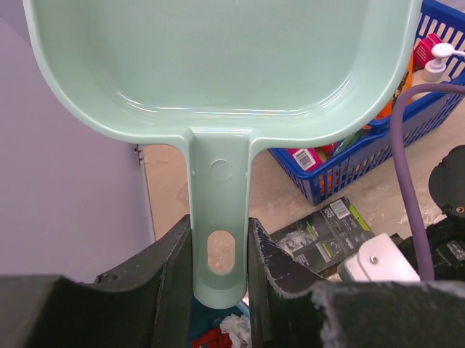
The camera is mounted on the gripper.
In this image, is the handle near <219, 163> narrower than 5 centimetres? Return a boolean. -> true
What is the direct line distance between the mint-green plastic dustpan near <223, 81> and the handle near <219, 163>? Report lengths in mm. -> 40 millimetres
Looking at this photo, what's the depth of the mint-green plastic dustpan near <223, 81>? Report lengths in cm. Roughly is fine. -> 13 centimetres
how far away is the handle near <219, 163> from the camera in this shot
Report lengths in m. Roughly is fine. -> 0.12 metres
